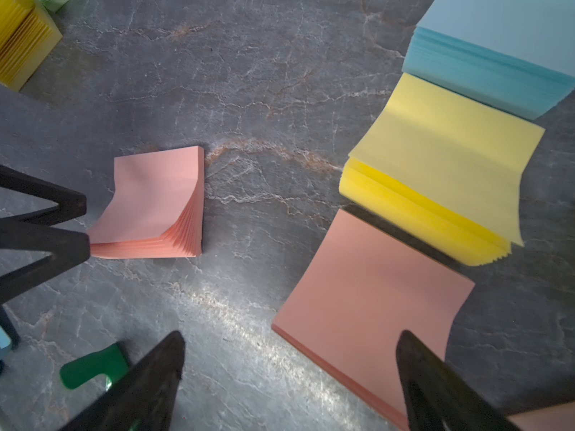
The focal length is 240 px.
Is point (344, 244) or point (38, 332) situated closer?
point (344, 244)

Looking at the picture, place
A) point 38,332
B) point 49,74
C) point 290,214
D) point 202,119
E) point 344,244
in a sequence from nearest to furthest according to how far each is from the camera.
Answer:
point 344,244 → point 290,214 → point 202,119 → point 38,332 → point 49,74

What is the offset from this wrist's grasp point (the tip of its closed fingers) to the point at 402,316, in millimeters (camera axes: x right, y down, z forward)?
(60, 2, 33)

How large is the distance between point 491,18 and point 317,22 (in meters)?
0.104

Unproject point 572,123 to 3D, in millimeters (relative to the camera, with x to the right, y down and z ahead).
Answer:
(154, -46, 129)

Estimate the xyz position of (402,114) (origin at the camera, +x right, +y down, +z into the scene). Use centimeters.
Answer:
(6.7, -5.5, 13.9)

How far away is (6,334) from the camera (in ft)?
0.705

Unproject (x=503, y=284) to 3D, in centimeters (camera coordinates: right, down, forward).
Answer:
(11.5, 3.4, 12.9)

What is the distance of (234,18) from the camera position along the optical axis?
0.192m

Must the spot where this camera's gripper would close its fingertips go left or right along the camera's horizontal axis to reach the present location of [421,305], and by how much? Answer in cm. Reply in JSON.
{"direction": "right", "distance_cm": 7.0}

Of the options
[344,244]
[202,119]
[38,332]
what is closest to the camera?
[344,244]

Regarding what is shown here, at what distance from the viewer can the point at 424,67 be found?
141 mm

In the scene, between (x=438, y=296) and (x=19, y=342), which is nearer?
(x=438, y=296)

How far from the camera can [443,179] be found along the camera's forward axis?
118 mm

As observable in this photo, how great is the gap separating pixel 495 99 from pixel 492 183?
4.9 cm

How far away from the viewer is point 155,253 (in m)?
0.162

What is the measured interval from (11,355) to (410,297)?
1.075 feet

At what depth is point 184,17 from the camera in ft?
0.675

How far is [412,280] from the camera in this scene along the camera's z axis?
13.1 cm

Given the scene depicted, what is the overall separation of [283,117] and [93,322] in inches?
8.36

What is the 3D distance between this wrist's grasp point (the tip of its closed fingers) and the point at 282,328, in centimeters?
2.1

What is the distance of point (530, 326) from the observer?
12.4 cm

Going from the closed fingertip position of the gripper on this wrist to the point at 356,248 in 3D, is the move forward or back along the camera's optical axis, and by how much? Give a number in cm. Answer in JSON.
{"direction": "forward", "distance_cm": 4.4}

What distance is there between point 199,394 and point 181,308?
0.054 metres

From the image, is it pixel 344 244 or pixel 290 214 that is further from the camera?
pixel 290 214

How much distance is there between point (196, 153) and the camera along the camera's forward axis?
178mm

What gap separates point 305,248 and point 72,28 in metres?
0.318
